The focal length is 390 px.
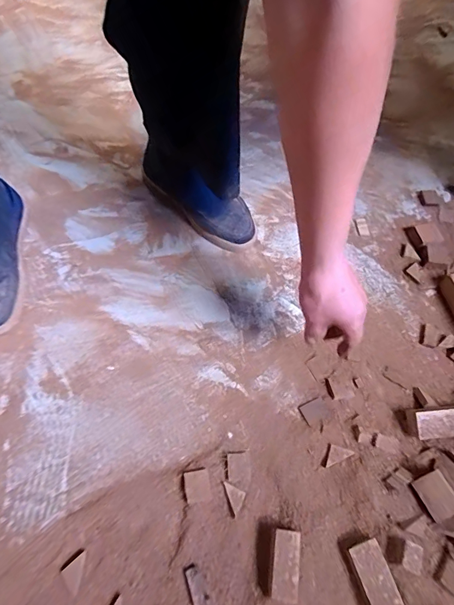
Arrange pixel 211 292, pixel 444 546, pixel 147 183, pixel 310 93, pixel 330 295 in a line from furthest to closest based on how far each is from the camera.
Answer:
pixel 147 183 > pixel 211 292 > pixel 444 546 > pixel 330 295 > pixel 310 93

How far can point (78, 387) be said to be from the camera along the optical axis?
544 millimetres

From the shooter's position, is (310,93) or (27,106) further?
(27,106)

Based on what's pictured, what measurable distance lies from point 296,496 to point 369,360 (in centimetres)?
23.6

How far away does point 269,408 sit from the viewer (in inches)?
21.59

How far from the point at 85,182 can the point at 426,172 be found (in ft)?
2.241

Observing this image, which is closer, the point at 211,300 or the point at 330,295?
the point at 330,295

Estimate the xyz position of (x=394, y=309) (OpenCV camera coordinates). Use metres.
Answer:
(0.280, 0.011, 0.645)

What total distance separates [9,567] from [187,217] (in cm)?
54.5

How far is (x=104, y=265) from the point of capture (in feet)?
2.103

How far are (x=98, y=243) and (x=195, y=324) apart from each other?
0.228m

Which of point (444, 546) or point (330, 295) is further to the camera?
point (444, 546)

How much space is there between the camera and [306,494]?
492 mm

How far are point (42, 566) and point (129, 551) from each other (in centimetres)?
9.7

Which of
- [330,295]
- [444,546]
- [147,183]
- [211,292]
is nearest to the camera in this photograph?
[330,295]

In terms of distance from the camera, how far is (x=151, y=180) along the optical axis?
0.699m

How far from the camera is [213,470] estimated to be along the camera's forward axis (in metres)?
0.503

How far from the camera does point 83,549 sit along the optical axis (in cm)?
45.3

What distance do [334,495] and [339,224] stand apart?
1.168ft

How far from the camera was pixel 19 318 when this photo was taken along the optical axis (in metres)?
0.584

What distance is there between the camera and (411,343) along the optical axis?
0.617 meters

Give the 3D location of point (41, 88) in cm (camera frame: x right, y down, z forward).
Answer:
(-40.3, -46.6, 84.0)

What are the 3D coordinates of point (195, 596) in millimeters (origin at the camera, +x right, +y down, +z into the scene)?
(-35, 327, 429)
